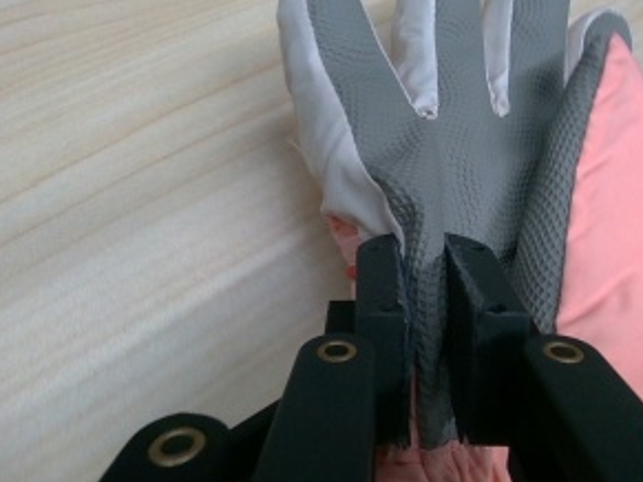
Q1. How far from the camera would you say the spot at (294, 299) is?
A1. Measured from the camera, the spot at (294, 299) is 13.9 cm away.

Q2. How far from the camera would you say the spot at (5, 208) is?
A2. Measured from the camera, the spot at (5, 208) is 14.3 cm away.

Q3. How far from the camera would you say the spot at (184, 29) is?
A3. Measured from the camera, the spot at (184, 29) is 17.0 cm away.

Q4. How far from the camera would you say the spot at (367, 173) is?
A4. Measured from the camera, the spot at (367, 173) is 10.2 cm away.

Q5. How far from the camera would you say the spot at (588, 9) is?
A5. Measured from the camera, the spot at (588, 9) is 19.5 cm away.

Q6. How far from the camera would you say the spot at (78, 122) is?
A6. Measured from the camera, the spot at (78, 122) is 15.4 cm away.

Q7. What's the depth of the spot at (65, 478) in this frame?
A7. Measured from the camera, the spot at (65, 478) is 12.0 cm away.

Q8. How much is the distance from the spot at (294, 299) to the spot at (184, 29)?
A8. Measured in 3D, the distance from the spot at (294, 299) to the spot at (184, 29) is 10.2 cm.

